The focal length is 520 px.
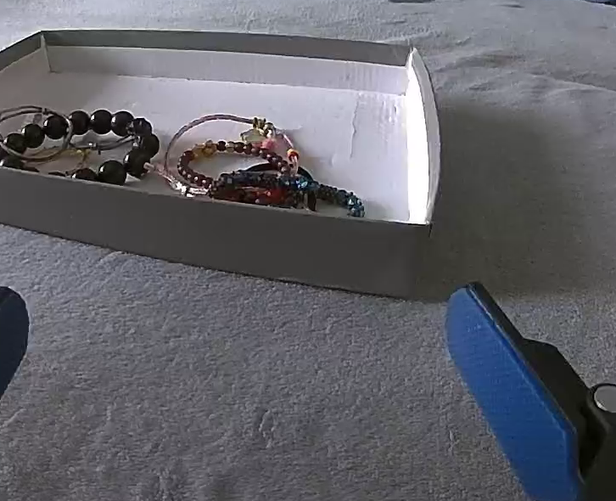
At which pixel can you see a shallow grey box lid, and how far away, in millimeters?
(238,250), 201 millimeters

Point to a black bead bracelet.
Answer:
(86, 144)

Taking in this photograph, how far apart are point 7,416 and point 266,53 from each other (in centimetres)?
28.0

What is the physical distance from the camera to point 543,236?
0.24 meters

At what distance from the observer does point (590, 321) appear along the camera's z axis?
0.637 ft

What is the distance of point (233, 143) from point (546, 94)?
0.852ft

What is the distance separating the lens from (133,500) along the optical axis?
135 millimetres

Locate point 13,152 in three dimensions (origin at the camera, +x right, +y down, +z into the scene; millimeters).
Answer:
(-157, -48, 245)

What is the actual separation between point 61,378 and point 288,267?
94mm

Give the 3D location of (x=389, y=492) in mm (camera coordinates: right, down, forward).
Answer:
(26, 72, 143)

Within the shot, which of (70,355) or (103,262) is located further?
(103,262)

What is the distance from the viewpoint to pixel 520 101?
36.1 centimetres

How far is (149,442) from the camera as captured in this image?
0.494 feet

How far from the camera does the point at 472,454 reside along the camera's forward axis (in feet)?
0.50

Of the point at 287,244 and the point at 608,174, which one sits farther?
the point at 608,174

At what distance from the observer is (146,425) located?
6.11 inches

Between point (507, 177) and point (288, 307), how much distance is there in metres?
0.15

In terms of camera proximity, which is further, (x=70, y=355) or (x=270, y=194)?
(x=270, y=194)

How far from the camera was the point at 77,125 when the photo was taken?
27.7 cm
